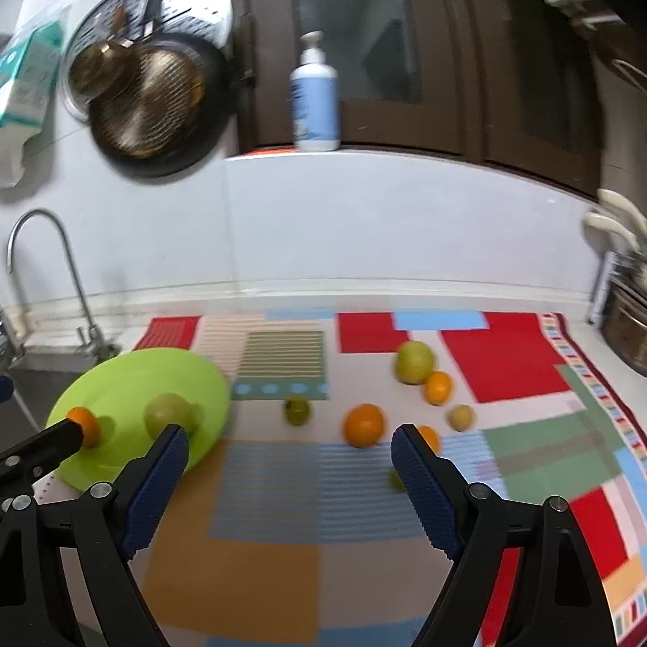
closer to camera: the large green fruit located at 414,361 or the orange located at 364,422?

The orange

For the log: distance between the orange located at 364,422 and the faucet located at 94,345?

Approximately 40.3 cm

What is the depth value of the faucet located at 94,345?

Approximately 41.0 cm

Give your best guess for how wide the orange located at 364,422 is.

Approximately 3.9 cm

